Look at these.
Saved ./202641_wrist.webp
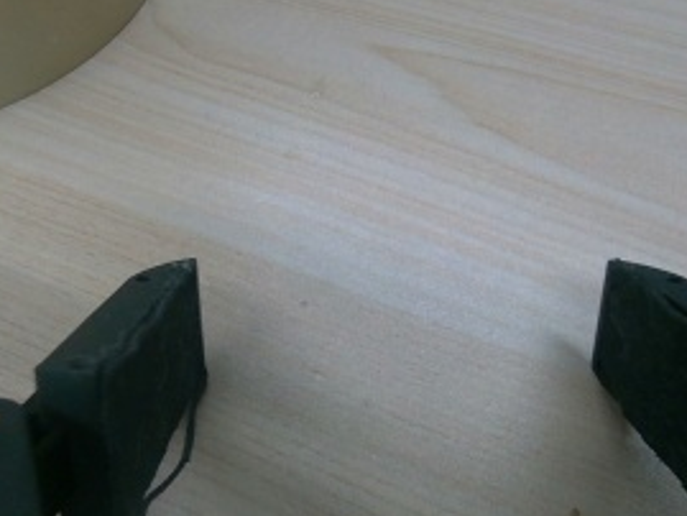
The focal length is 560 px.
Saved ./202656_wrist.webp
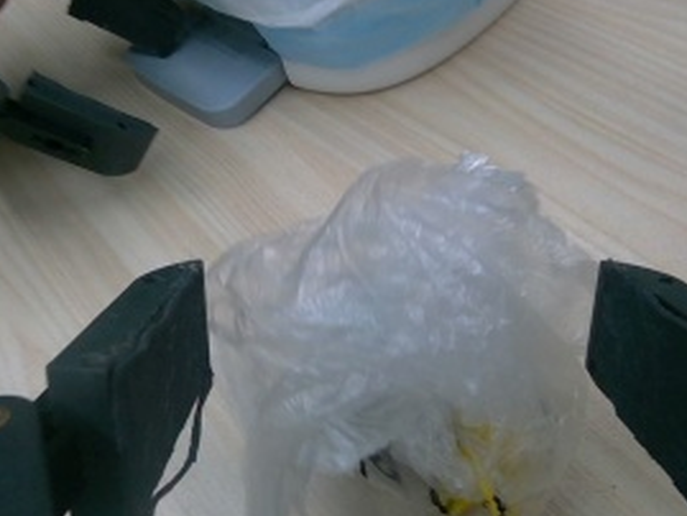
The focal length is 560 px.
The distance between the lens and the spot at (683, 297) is 8 cm.
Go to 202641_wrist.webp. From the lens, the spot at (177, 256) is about 12 cm away.
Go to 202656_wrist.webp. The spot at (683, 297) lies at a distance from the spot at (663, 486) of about 8 cm.
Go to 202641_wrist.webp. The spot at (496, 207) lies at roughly 12 cm from the camera.
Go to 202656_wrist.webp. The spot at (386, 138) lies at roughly 21 cm from the camera.
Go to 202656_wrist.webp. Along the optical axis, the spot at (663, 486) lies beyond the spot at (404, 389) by 4 cm.
